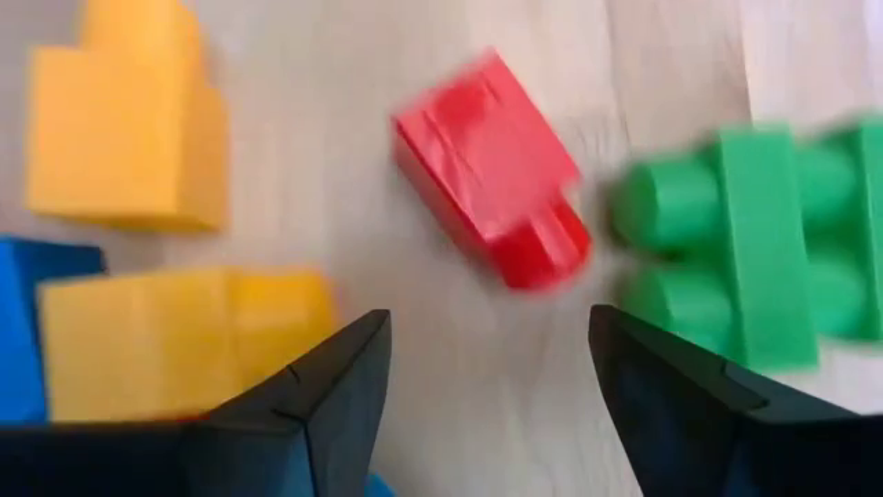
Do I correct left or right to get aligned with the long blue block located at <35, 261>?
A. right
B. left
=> B.
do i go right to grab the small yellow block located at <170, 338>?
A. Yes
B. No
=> B.
